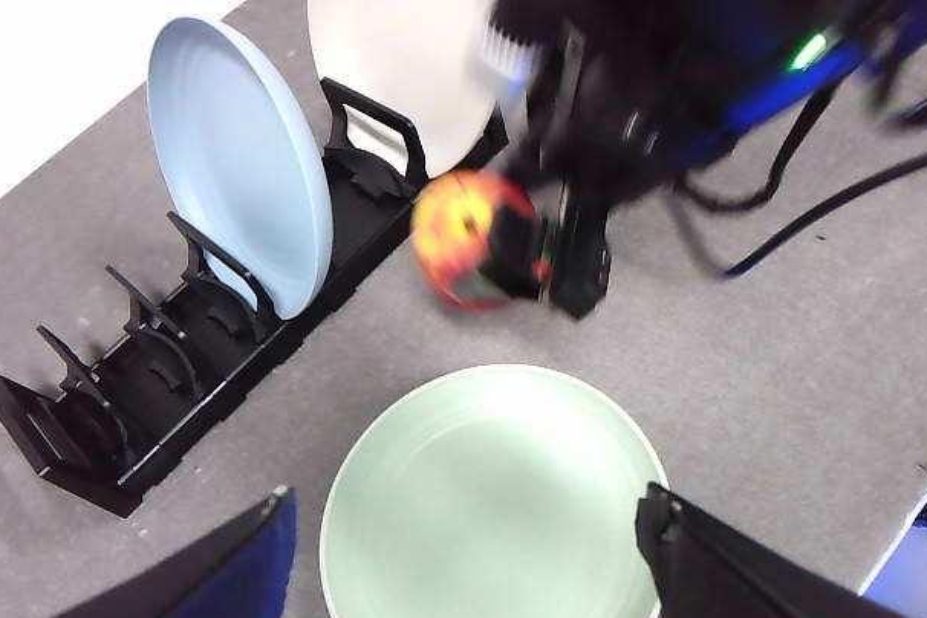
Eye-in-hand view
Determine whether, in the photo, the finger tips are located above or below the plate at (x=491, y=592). above
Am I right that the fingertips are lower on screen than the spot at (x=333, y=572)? no
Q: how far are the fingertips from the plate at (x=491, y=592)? ~28.0 centimetres
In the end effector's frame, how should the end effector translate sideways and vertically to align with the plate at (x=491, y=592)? 1.2 centimetres to the right, 18.5 centimetres down
